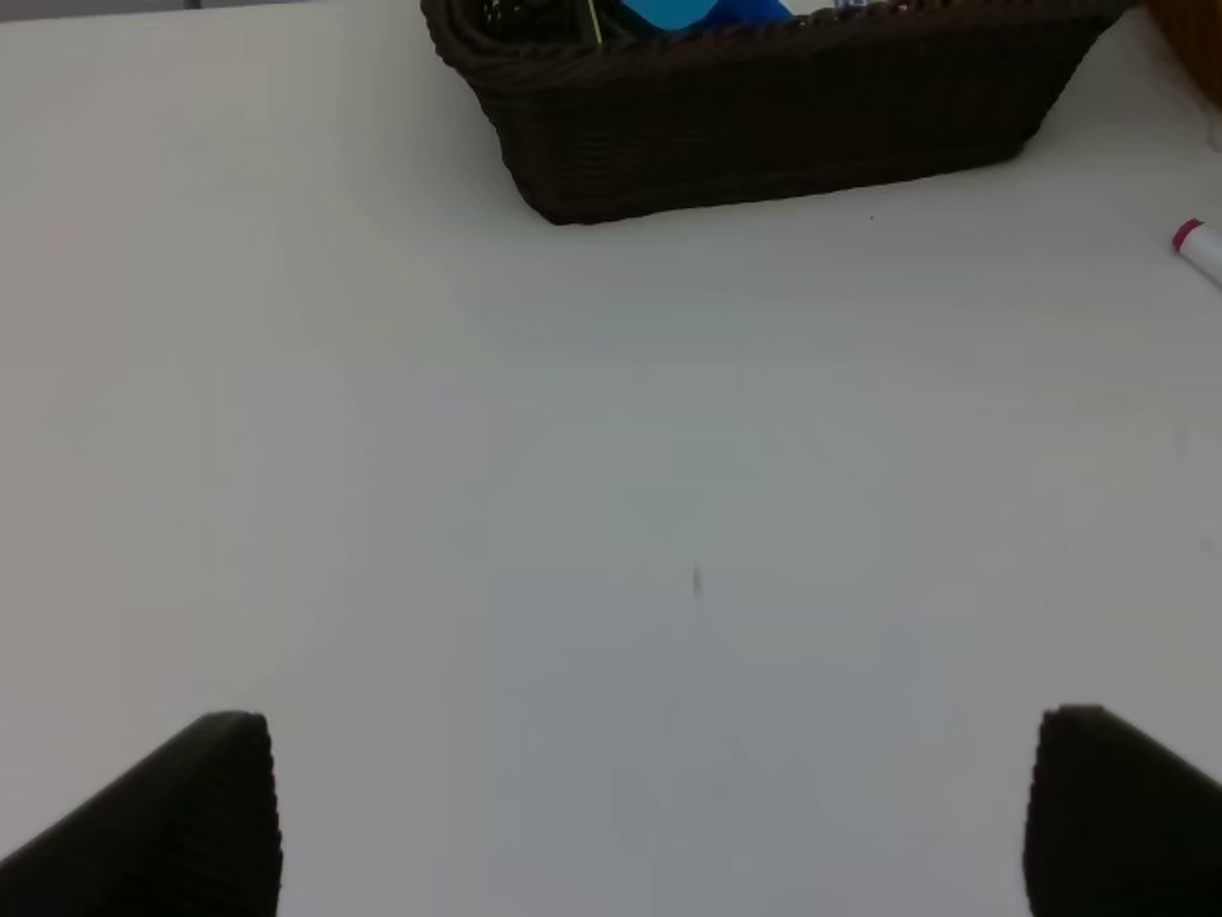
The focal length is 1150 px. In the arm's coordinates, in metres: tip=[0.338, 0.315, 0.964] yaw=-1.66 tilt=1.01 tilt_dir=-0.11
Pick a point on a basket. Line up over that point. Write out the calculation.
Basket: at (762, 127)
Where the gripper would land: below the picture
Gap right in the picture: about 0.065 m
Gap up in the picture: about 0.354 m
Picture right, in the arm's axes = (cos(yaw), sin(yaw)) = (cos(-1.66), sin(-1.66)) = (-0.089, -0.996)
Picture up, in the arm's axes = (-sin(yaw), cos(yaw)) = (0.996, -0.089)
Move = gap right * picture right + gap up * picture up = 0.065 * (-0.089, -0.996) + 0.354 * (0.996, -0.089) = (0.347, -0.096) m
New position = tip + move = (0.338, 0.315) + (0.347, -0.096) = (0.685, 0.219) m
Distance to move = sqrt(0.347^2 + (-0.096)^2) = 0.360 m
Already lined up (within 0.02 m)? 0.360 >= 0.02, so no
